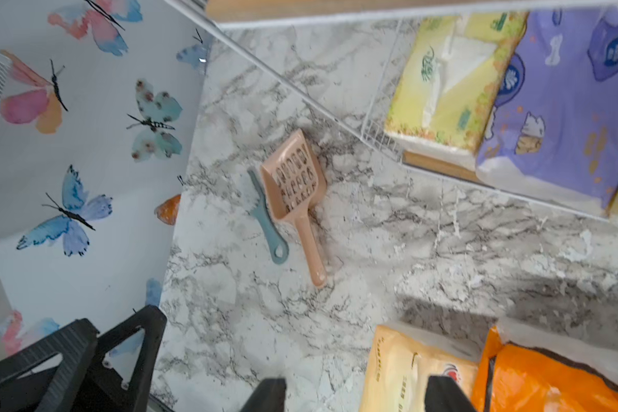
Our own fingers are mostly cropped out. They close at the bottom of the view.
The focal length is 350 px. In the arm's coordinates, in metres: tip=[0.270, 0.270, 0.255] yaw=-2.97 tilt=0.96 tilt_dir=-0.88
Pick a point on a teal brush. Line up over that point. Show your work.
Teal brush: at (263, 217)
Where the gripper would land: (498, 361)
Offset right in the picture ≈ -0.310 m
Offset up in the picture ≈ 0.158 m
Picture right, in the arm's axes = (cos(yaw), sin(yaw)) = (cos(-2.97), sin(-2.97)) = (-0.985, -0.171)
Picture up, in the arm's axes = (-sin(yaw), cos(yaw)) = (0.171, -0.985)
Move = offset right * picture right + offset up * picture up = -0.310 * (-0.985, -0.171) + 0.158 * (0.171, -0.985) = (0.332, -0.103) m
New position = tip + move = (0.270, 0.270) + (0.332, -0.103) = (0.602, 0.167) m
Length of the move = sqrt(0.332^2 + (-0.103)^2) = 0.348 m
Lined up already (within 0.02 m)? 0.348 >= 0.02, so no
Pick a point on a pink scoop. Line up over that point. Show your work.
Pink scoop: at (296, 186)
Where the gripper would land: (498, 361)
Offset right in the picture ≈ -0.248 m
Offset up in the picture ≈ 0.188 m
Picture right, in the arm's axes = (cos(yaw), sin(yaw)) = (cos(-2.97), sin(-2.97)) = (-0.985, -0.171)
Picture up, in the arm's axes = (-sin(yaw), cos(yaw)) = (0.171, -0.985)
Move = offset right * picture right + offset up * picture up = -0.248 * (-0.985, -0.171) + 0.188 * (0.171, -0.985) = (0.276, -0.143) m
New position = tip + move = (0.270, 0.270) + (0.276, -0.143) = (0.546, 0.127) m
Length of the move = sqrt(0.276^2 + (-0.143)^2) = 0.311 m
Lined up already (within 0.02 m)? 0.311 >= 0.02, so no
